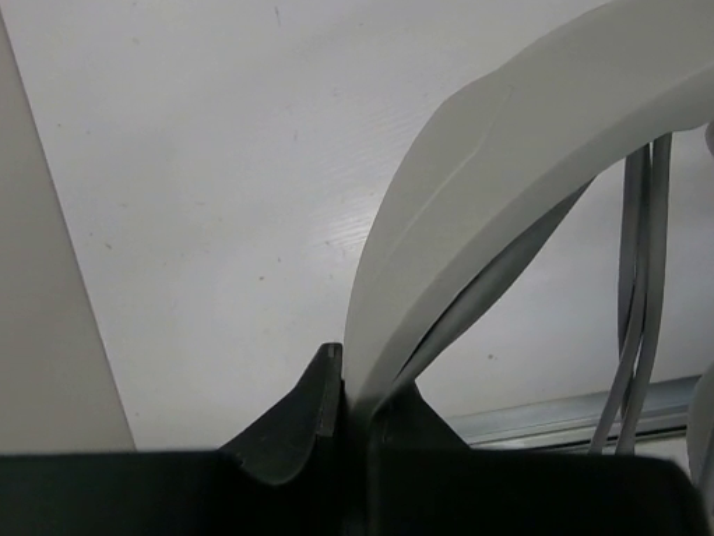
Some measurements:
[INFO] the spot at pixel [654, 117] distance to camera: 7.0 cm
[INFO] the spot at pixel [517, 179] camera distance: 7.7 cm
[INFO] the spot at pixel [313, 215] camera range: 48.9 cm
[INFO] the spot at pixel [517, 179] to the spot at pixel [313, 215] dist: 41.8 cm
[INFO] estimated depth of the spot at pixel [460, 406]: 45.3 cm
[INFO] the spot at pixel [544, 101] depth from viewpoint: 8.3 cm
